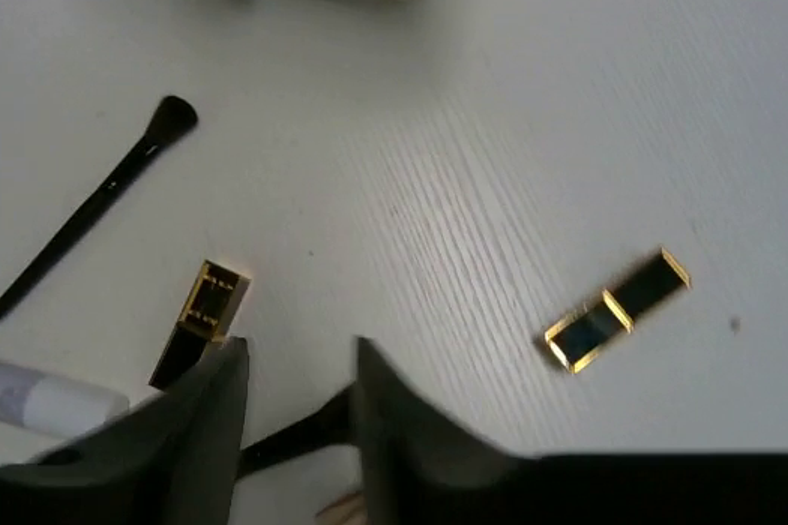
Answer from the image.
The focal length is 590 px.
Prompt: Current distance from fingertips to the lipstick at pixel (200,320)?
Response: The lipstick at pixel (200,320) is 17.6 cm away.

